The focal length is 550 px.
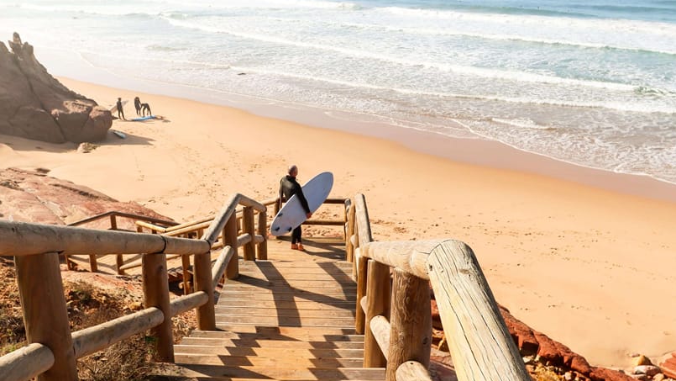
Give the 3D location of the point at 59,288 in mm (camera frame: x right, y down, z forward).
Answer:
(-1227, 432, 2358)

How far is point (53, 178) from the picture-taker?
13082 mm

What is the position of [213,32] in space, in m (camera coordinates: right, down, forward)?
(-9.42, -11.92, 41.57)

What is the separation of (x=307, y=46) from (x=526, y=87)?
14978 mm

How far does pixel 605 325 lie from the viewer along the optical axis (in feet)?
29.2

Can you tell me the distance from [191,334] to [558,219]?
33.5 feet

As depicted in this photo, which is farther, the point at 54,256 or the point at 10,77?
the point at 10,77

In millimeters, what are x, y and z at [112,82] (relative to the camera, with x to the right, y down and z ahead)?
(-11144, -5318, 26928)

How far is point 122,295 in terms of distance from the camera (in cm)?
648

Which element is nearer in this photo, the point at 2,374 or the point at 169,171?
the point at 2,374

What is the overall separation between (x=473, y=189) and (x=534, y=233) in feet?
8.53

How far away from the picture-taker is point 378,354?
12.1 ft

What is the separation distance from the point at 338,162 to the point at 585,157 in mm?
7460

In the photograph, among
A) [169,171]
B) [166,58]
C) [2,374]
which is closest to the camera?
[2,374]

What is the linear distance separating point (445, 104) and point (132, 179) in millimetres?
12654

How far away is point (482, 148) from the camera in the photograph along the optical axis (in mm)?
17673

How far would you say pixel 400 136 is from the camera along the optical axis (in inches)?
738

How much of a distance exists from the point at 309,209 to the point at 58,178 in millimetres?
8321

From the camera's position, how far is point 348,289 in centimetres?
699

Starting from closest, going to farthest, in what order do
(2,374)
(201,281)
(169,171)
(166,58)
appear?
(2,374) → (201,281) → (169,171) → (166,58)

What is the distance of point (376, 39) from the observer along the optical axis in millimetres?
36464

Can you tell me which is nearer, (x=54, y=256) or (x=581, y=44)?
(x=54, y=256)

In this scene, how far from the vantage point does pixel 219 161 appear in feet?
55.6
